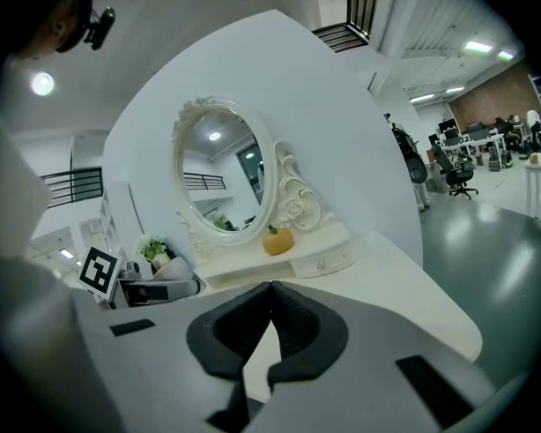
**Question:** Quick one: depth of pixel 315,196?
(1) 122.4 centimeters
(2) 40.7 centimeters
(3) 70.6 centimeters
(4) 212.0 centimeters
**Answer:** 2

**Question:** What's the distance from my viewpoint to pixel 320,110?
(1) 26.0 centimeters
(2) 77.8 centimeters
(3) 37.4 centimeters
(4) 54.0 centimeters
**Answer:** 3

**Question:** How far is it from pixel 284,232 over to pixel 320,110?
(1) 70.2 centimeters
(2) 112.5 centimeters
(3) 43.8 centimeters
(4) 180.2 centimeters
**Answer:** 3

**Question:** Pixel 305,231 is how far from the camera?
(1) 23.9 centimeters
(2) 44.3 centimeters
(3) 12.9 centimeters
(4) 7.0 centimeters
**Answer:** 2

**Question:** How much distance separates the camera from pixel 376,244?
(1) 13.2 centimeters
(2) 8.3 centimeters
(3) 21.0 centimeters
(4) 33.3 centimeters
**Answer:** 4

